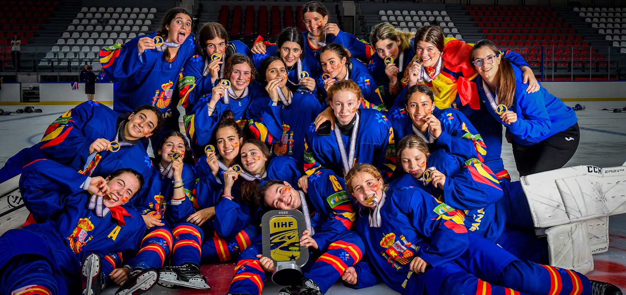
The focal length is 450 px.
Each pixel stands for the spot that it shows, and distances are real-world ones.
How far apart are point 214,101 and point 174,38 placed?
74 centimetres

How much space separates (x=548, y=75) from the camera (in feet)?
46.9

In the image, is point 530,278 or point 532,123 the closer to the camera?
point 530,278

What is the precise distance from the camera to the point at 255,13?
19.8 metres

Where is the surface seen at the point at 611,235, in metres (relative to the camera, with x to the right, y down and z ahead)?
(2.24, 0.67, 3.39)

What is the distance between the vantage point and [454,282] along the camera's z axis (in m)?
2.30

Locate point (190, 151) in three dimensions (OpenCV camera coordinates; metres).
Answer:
(-1.03, 0.04, 3.80)

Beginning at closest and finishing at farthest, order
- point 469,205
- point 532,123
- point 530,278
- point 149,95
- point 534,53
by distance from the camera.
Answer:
point 530,278, point 469,205, point 532,123, point 149,95, point 534,53

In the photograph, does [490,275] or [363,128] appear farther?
[363,128]

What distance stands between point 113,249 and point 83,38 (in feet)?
54.4

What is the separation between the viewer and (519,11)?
20.7m

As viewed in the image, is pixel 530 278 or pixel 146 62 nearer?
pixel 530 278

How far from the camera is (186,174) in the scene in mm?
3443

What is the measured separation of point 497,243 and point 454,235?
73cm

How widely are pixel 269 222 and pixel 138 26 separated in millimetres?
17136

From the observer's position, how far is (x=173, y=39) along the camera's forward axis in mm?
3951

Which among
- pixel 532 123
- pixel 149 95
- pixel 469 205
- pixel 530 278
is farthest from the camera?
pixel 149 95

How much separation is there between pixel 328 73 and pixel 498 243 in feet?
6.20

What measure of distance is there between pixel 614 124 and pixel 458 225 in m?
8.96

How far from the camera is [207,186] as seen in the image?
3455 mm

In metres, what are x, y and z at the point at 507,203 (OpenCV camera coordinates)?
(1.34, 0.39, 3.10)

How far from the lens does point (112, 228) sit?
292cm

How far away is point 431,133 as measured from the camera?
3.17 metres
